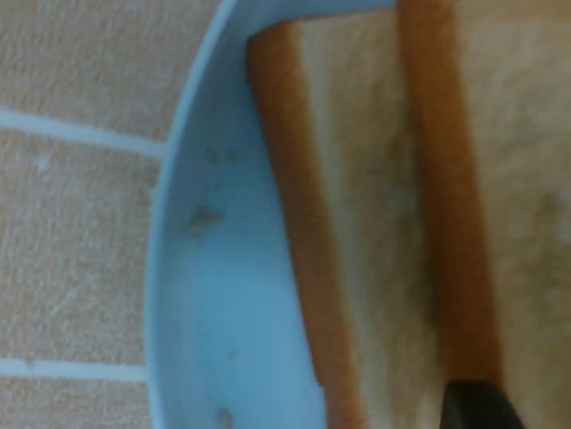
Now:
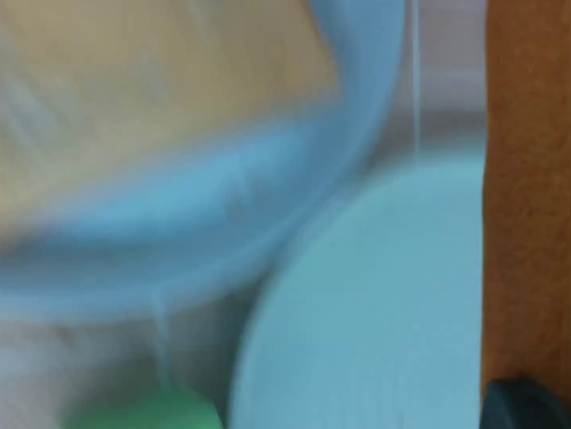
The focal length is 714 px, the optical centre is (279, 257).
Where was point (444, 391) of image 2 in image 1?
out of view
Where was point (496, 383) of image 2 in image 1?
on the gripper
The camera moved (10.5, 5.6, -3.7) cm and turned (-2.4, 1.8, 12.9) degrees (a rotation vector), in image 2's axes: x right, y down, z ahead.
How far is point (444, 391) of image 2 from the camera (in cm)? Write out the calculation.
Same point in image 1: out of view, so can't triangulate
Estimated depth ≈ 27.3 cm
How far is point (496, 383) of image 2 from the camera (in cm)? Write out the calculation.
Same point in image 1: it moves with the camera, so can't triangulate
Estimated depth ≈ 11.2 cm
